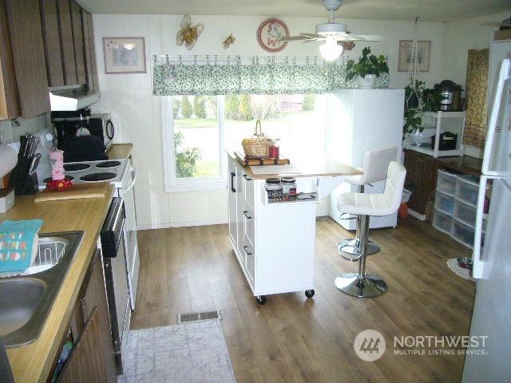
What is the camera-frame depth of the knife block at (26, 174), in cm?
245.3
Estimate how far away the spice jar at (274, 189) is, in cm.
279.1
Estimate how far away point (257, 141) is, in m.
3.094
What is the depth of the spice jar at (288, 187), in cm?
282.4
